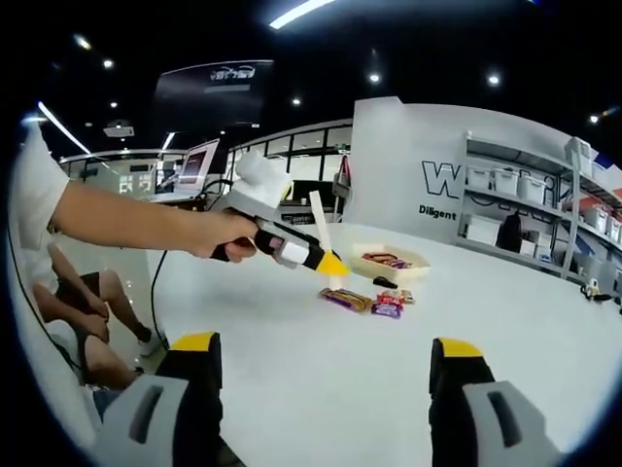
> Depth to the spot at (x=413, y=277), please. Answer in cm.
40.3 centimeters
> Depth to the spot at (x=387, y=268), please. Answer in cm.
39.0 centimeters
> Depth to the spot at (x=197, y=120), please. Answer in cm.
62.4 centimeters
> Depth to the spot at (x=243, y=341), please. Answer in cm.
19.1 centimeters
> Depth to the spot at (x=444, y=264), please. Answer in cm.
57.5 centimeters
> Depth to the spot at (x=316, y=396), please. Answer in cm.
13.6 centimeters
